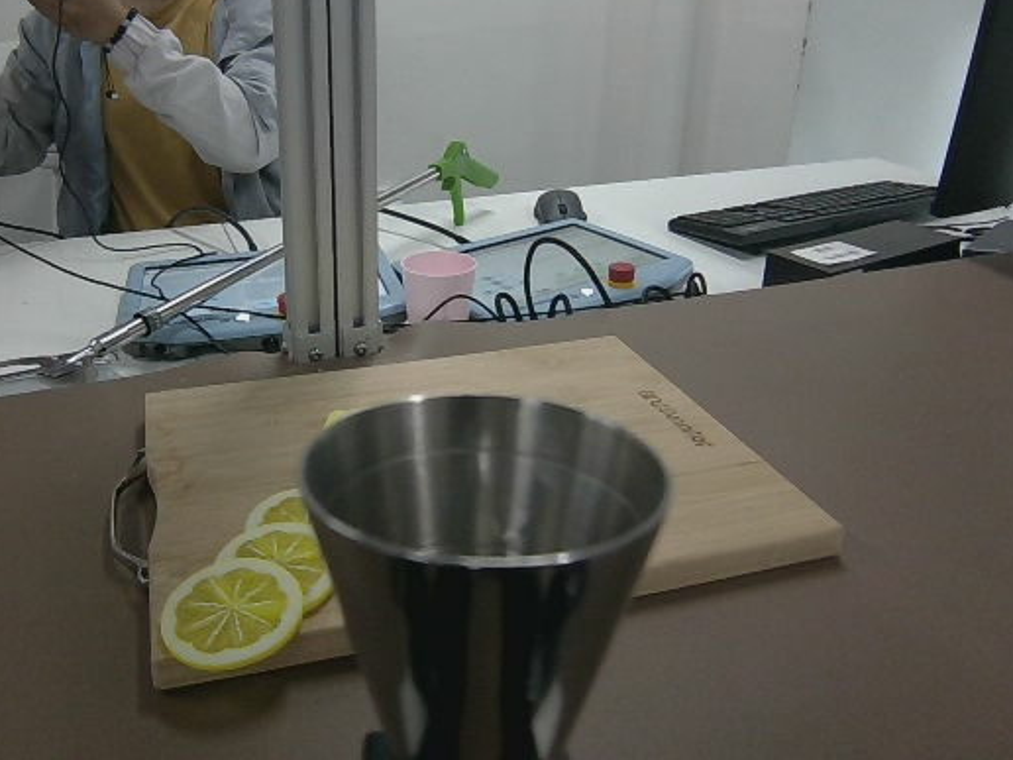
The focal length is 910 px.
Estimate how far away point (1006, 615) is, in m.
0.409
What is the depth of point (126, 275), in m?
1.138
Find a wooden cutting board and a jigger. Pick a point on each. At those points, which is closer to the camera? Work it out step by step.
Wooden cutting board: pixel (228, 444), depth ≈ 52.0 cm
Jigger: pixel (485, 525), depth ≈ 17.4 cm
Depths: 17.4 < 52.0
Closer to the camera: jigger
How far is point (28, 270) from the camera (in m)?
1.156
